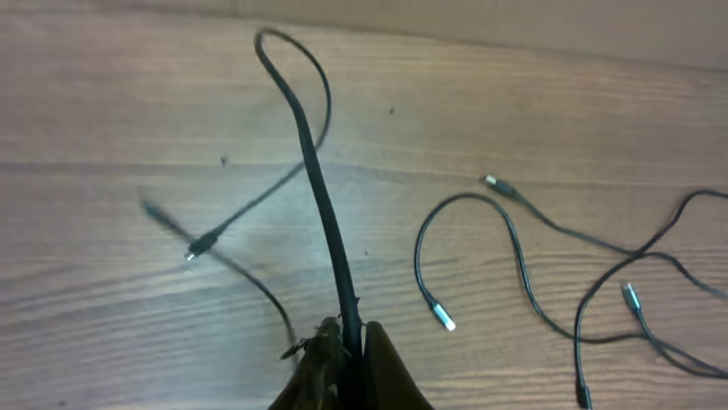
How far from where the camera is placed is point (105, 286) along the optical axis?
0.327 metres

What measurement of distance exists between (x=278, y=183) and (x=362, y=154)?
0.307 feet

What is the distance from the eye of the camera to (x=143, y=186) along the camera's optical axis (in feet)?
1.135

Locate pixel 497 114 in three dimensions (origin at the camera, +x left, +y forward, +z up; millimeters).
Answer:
(-162, 436, 105)

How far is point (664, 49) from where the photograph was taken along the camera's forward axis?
47.3cm

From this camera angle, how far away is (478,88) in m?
0.436

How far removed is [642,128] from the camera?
0.477 metres

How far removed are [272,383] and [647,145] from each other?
1.747 ft

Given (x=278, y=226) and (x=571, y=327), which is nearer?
(x=278, y=226)

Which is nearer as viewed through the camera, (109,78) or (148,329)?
(148,329)

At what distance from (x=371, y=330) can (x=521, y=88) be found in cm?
44.5

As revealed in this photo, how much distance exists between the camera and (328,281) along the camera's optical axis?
1.203 feet

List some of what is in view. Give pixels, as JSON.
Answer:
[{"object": "thin blurry cord", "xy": [197, 248]}]

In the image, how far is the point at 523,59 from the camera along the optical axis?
17.92 inches

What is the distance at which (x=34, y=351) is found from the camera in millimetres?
309

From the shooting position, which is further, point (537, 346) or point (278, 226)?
point (537, 346)

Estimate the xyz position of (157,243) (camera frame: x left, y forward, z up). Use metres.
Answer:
(0.189, 0.341, -0.037)

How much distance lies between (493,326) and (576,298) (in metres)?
0.110
